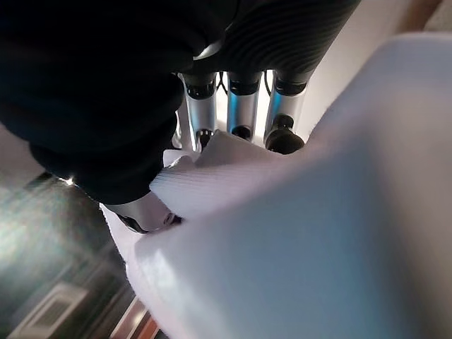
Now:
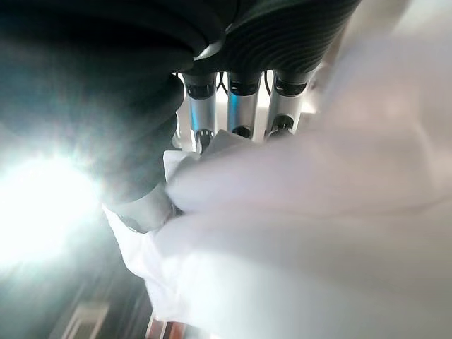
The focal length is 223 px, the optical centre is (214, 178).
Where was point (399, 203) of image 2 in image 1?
out of view
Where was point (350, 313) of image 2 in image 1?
out of view
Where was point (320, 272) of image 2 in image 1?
out of view
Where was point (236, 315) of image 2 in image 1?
out of view
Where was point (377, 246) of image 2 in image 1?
out of view
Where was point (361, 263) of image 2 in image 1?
out of view
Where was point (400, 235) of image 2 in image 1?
out of view
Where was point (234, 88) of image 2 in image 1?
on the gripper
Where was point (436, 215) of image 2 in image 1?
out of view
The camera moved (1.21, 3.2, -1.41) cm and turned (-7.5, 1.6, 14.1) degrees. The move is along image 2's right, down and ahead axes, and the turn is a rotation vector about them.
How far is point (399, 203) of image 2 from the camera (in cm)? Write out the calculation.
In image 1: out of view, so can't triangulate
Depth by eye ≈ 10.2 cm
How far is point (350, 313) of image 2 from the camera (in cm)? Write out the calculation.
In image 1: out of view, so can't triangulate
Depth by eye ≈ 8.4 cm
